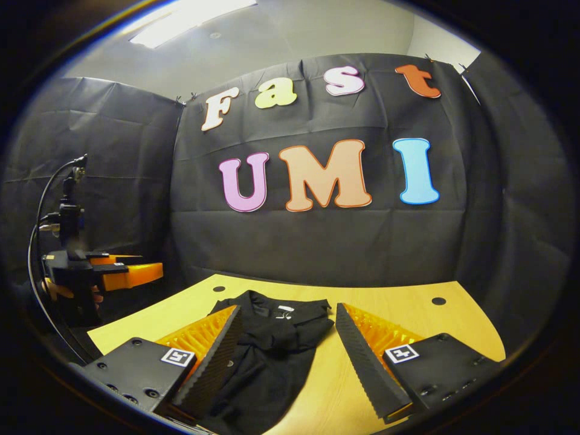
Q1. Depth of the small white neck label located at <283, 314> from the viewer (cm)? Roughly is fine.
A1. 50 cm

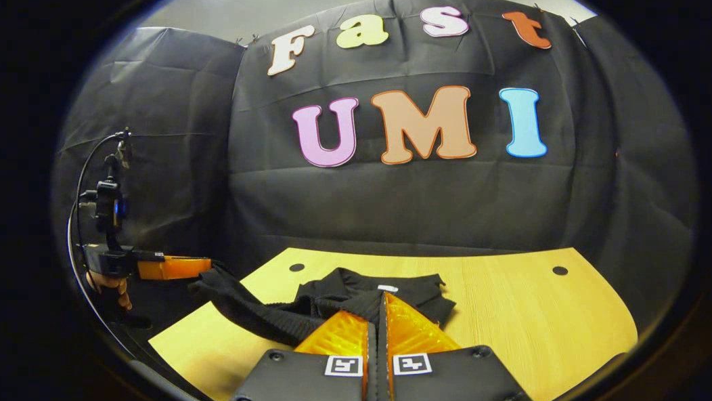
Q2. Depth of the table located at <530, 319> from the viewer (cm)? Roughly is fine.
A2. 28 cm

